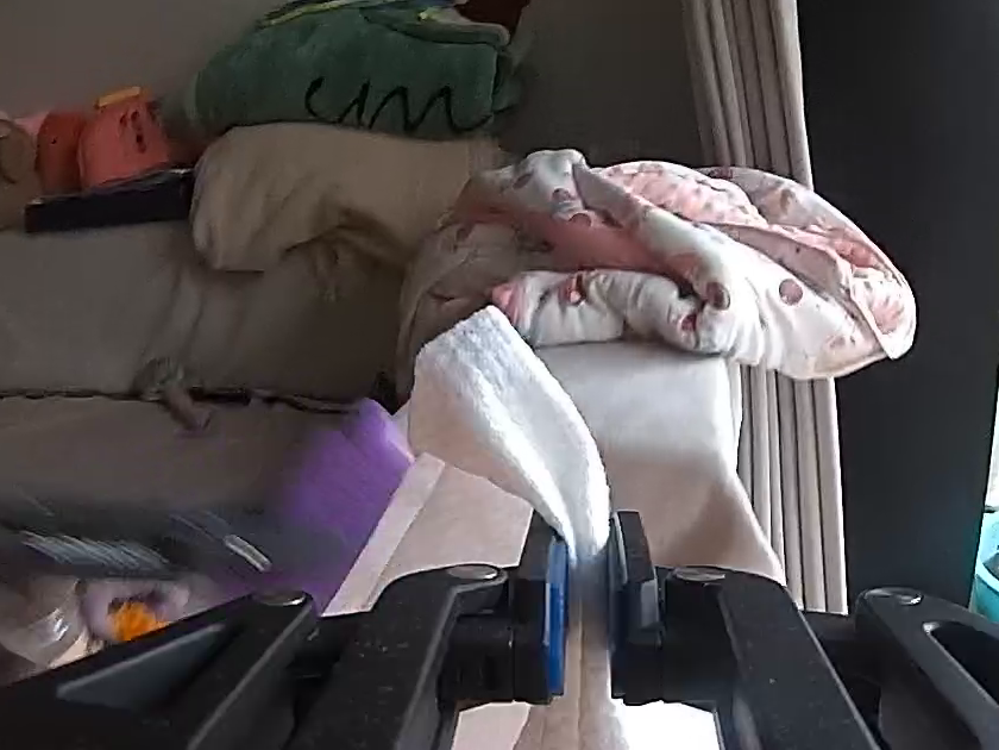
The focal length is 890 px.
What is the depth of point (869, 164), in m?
1.02
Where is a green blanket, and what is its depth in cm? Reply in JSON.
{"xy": [368, 66], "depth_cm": 112.1}
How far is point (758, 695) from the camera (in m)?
0.07
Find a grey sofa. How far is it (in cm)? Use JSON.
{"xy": [70, 327], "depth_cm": 129.3}
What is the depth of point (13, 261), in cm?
130.6
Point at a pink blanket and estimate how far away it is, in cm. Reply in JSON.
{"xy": [689, 268], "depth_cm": 70.9}
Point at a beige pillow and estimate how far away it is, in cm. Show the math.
Pixel: (320, 197)
Opposite edges: (347, 128), (349, 252)
Size in the image = √((349 − 347)² + (252 − 128)²) = 124 px
Actual size ≈ 16.8 cm
Distance from the camera = focal length × actual size / size in the image = 890 × 16.8 / 124 = 120.6 cm
